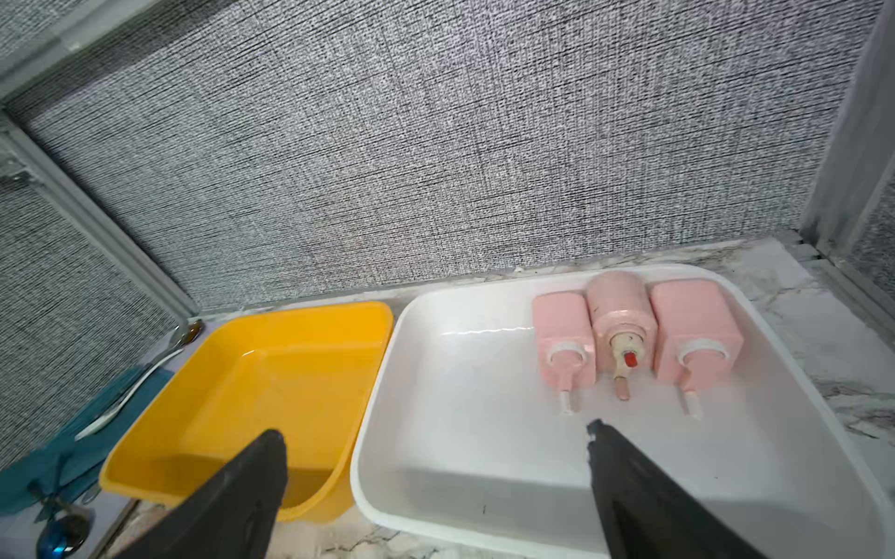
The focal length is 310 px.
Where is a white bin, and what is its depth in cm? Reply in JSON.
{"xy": [470, 470], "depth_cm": 32.6}
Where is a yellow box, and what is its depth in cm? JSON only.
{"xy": [284, 369], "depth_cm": 52.2}
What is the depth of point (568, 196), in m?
0.465
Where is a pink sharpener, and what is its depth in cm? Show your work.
Location: (567, 356)
Endpoints: (538, 356), (594, 349)
Span in the image = √((594 - 538)² + (356 - 349)²) = 56 px
True span ≈ 5.2 cm
Depth = focal length · true span / span in the image = 310 · 5.2 / 56 = 28.8 cm
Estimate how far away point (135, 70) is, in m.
0.469
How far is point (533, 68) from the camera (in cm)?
38.1
